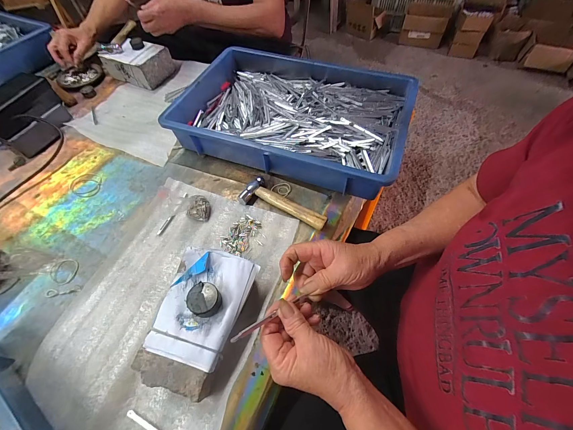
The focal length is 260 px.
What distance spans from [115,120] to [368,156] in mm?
558

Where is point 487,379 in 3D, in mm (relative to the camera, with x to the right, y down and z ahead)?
(151, 123, 196)

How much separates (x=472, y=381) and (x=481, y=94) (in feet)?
5.014

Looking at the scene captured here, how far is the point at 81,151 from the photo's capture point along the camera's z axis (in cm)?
54.2

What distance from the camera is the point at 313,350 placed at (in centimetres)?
24.8

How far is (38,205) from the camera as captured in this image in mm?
468

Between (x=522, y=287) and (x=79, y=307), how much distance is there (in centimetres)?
49.2

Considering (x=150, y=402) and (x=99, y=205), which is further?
(x=99, y=205)

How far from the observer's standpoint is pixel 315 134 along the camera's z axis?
48.1cm

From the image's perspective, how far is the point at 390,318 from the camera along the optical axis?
44.1 cm

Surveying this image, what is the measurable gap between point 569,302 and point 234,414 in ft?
1.075

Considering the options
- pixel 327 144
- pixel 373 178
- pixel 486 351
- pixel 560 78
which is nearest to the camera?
pixel 486 351

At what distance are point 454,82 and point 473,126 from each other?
0.311 m

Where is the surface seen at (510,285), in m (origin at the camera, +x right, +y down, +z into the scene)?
(0.172, 0.054, 0.202)

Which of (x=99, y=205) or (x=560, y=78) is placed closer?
(x=99, y=205)

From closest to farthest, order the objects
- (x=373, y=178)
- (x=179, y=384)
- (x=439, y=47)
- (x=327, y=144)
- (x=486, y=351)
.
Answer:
(x=486, y=351)
(x=179, y=384)
(x=373, y=178)
(x=327, y=144)
(x=439, y=47)

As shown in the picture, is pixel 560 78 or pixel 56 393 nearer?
pixel 56 393

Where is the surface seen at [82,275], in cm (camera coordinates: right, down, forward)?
(-30.9, 9.2, 39.6)

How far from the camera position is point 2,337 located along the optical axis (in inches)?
13.92

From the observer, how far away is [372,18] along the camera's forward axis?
1.483m

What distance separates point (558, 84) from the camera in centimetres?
122.7

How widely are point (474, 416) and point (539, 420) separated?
0.159 ft

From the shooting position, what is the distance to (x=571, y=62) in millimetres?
1198
